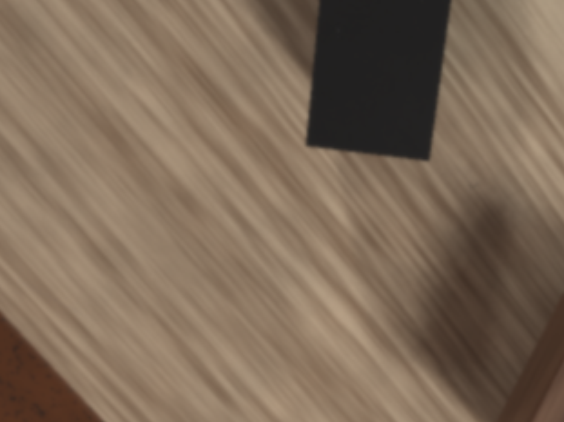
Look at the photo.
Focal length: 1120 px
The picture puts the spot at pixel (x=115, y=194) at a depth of four hundred fifty-five millimetres.
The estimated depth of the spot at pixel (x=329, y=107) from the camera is three hundred sixty-six millimetres.
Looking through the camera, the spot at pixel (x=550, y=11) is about four hundred three millimetres away.
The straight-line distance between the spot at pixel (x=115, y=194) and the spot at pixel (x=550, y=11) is one hundred eighty-four millimetres.
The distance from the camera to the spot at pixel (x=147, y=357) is four hundred eighty-two millimetres.
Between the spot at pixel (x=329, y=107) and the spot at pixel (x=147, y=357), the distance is one hundred sixty-four millimetres.
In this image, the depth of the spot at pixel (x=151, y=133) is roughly four hundred forty-three millimetres.
